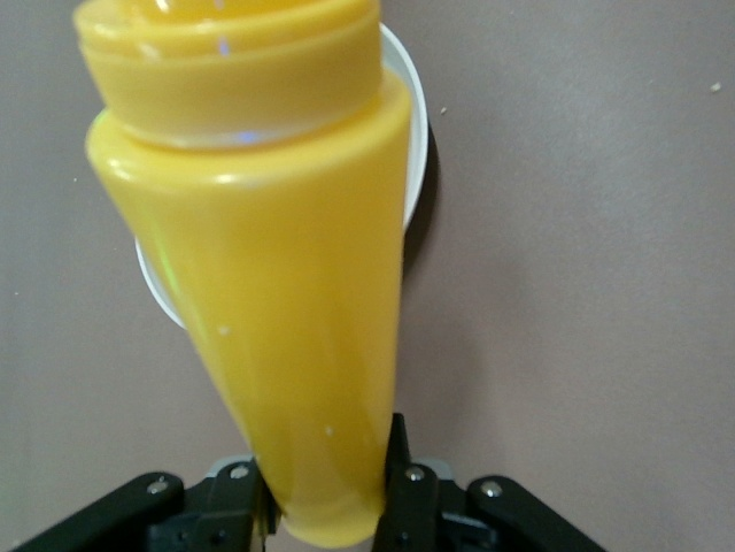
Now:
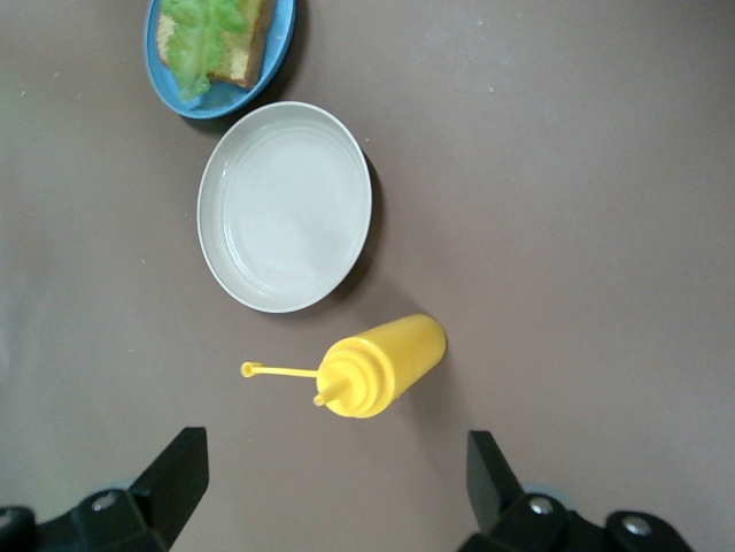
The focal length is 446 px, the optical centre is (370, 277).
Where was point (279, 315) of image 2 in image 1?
hidden
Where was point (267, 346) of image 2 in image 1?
[181, 374]
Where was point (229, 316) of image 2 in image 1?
[148, 307]
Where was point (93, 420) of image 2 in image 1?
out of view
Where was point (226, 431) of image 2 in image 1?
[90, 469]
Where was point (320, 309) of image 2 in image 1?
hidden
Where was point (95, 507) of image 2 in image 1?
on the gripper
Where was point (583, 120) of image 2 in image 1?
out of view
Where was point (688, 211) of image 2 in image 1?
out of view
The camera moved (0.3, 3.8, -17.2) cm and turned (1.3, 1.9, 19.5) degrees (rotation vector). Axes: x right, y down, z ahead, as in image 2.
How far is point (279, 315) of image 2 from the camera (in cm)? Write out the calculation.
In image 1: hidden, so can't triangulate
Depth by eye ≈ 44.7 cm
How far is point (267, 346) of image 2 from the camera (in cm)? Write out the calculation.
In image 1: (181, 374)
Lens distortion: small
With the camera's turn undone = (181, 374) rotated by (-1.3, -1.9, -19.5) degrees = (208, 447)
Shift in y = 447 − 346 = 101 px
Pixels from centre = 447 − 277 = 170 px
Depth = (focal length × move down − pixels from centre × move ahead) / shift = (446 × 3.8 − 170 × (-17.2)) / 101 = (1694.8 − (-2924)) / 101 = 4618.8 / 101 = 45.7 cm
